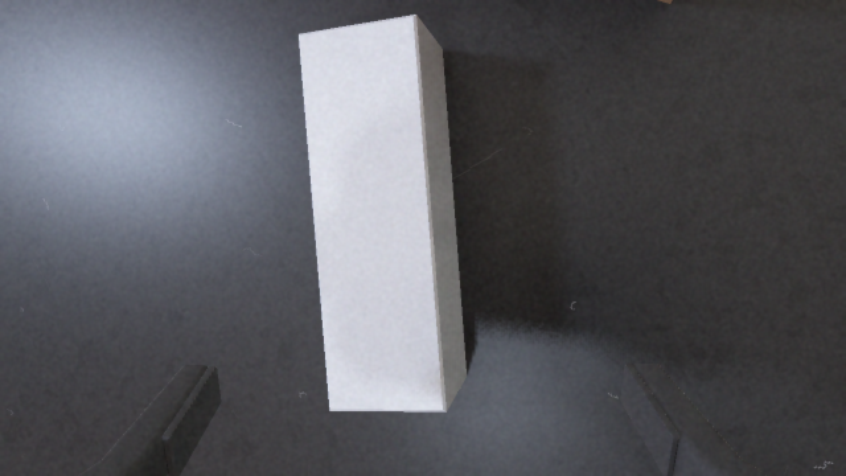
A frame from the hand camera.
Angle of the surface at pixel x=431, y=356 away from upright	89 deg
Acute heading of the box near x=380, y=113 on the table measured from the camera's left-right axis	86 deg
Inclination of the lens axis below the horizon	76 deg
